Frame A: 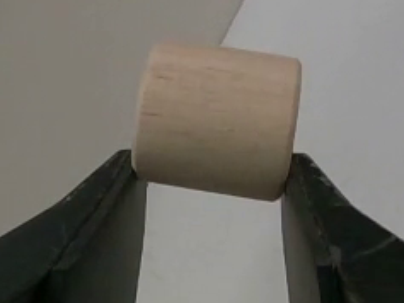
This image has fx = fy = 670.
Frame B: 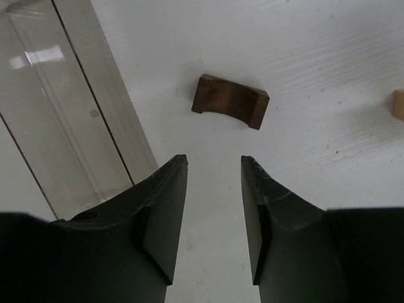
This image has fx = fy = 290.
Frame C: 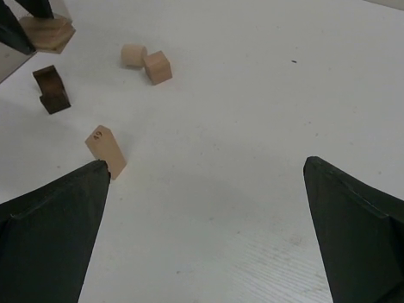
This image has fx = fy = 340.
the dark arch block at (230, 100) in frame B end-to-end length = 59 millimeters
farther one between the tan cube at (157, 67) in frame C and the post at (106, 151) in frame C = the tan cube
